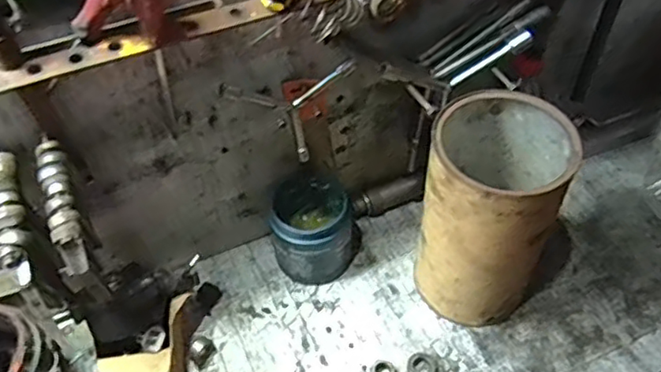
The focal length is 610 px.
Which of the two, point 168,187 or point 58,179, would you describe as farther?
point 168,187

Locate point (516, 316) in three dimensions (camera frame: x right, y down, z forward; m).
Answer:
(0.209, 0.147, 0.683)

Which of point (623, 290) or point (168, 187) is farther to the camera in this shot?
point (623, 290)

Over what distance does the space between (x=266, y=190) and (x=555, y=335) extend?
36.0 centimetres

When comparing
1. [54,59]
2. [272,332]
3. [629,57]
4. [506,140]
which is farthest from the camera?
[629,57]

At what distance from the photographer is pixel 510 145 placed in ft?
2.02

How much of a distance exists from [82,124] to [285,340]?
1.033 ft

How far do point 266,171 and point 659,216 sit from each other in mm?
484

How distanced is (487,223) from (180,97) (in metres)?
0.30

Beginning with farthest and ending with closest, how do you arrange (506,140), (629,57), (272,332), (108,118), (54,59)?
(629,57)
(272,332)
(506,140)
(108,118)
(54,59)

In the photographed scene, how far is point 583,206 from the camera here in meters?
0.78

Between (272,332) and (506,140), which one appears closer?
(506,140)

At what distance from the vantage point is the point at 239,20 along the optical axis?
47.3 cm

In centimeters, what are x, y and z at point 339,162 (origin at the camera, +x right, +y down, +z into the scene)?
(1.1, -2.8, 72.0)

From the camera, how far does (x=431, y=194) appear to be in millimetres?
567

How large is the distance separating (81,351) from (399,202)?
0.41m

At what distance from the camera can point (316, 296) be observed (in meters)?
0.71

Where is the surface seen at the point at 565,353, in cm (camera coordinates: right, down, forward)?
(25.1, 17.9, 64.9)

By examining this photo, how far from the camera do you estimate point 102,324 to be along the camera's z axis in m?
0.59

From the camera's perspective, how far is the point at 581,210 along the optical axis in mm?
772

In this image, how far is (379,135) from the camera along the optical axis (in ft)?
2.36

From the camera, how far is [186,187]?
0.64 m

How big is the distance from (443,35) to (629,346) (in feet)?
1.27
